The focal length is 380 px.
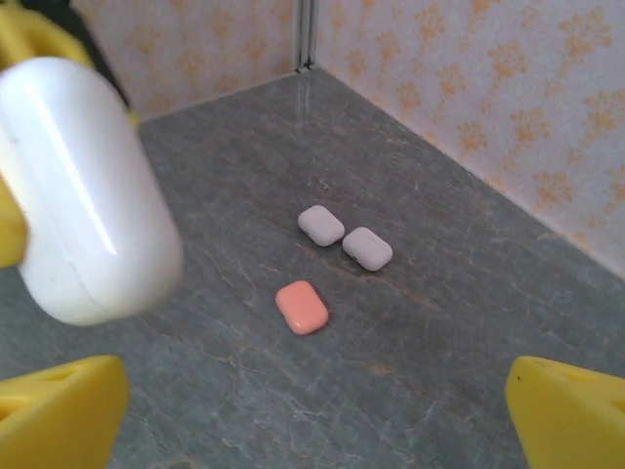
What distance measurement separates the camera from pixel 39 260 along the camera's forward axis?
84 mm

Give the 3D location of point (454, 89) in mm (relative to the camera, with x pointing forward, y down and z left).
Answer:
(604, -226, -220)

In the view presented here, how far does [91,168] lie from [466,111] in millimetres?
622

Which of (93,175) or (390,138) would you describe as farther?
(390,138)

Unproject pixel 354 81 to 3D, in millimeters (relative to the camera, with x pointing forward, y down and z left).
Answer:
(776, -305, -77)

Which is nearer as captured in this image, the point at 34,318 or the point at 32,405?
the point at 32,405

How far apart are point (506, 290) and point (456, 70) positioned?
1.130 ft

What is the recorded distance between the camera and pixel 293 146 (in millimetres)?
623

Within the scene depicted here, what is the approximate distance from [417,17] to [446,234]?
0.355 meters

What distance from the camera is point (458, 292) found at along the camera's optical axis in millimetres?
461

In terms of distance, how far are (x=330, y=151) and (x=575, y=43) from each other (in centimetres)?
34.6

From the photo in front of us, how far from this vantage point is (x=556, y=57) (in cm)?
47.2

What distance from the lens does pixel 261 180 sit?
1.854 feet

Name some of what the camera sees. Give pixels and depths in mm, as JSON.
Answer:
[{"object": "coral case", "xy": [302, 307], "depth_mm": 411}]

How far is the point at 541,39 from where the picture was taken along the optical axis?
0.477 meters

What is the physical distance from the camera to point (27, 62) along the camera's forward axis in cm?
7.9

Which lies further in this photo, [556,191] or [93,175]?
[556,191]

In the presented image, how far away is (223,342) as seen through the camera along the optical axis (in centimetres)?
40.0
